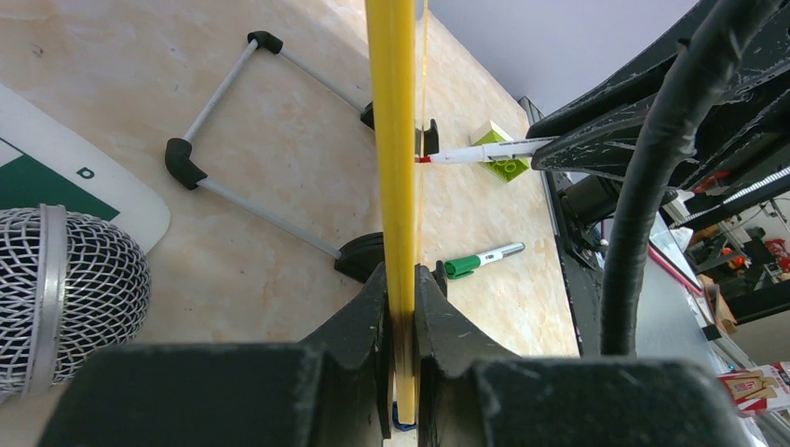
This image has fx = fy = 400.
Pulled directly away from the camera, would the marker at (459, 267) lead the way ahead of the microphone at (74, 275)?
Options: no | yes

yes

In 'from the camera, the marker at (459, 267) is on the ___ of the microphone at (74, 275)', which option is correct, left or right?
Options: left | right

right

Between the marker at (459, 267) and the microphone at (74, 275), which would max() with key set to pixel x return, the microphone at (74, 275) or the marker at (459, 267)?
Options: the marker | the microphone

the marker

